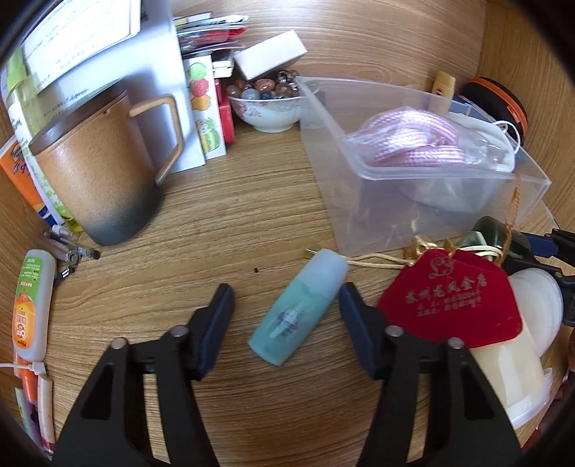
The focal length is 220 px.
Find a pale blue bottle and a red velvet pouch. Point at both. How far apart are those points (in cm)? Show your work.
Pale blue bottle: at (300, 309), depth ≈ 10.5 cm
Red velvet pouch: at (453, 298), depth ≈ 7.8 cm
Difference across the image ≈ 7.1 cm
Depth difference = 10.5 − 7.8 = 2.7 cm
Distance = √(difference across the image² + depth difference²) = √(7.1² + 2.7²) = 7.6 cm
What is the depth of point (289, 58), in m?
0.179
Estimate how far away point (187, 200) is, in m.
0.176
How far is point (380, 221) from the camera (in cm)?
11.1
